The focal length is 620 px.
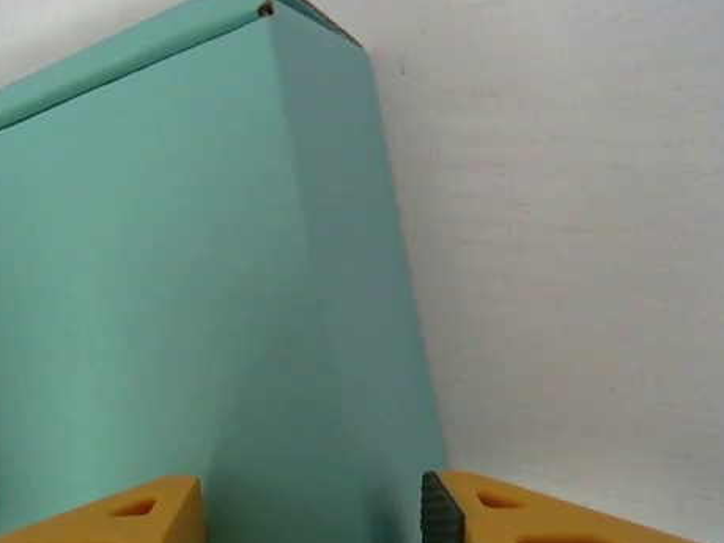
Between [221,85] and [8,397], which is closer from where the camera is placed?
[221,85]

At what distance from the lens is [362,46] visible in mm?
120

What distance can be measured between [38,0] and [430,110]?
10.9 centimetres

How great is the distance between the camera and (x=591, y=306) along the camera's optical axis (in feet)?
0.355

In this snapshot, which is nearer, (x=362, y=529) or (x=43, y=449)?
(x=362, y=529)

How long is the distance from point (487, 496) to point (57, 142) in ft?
0.280

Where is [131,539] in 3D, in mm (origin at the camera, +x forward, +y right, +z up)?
(70, -27, -32)

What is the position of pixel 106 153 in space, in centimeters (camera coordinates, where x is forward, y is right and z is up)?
(9.3, -4.0, 1.8)

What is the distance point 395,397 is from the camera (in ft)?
0.322

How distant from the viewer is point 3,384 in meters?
0.108

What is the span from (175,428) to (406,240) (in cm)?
5.5

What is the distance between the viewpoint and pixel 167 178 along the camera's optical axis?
8.9 cm

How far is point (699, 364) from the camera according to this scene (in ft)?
0.338

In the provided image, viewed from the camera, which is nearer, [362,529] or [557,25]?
[362,529]

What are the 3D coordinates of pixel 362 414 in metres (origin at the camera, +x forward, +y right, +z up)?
(0.086, 0.000, -0.020)

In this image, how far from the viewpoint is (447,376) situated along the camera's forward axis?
118 millimetres

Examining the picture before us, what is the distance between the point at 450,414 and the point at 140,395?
0.187 ft

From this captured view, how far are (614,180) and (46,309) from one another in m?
0.099

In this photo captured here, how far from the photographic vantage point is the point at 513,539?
0.235 feet

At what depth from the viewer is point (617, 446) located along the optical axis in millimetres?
108

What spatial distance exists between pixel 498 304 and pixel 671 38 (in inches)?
2.04
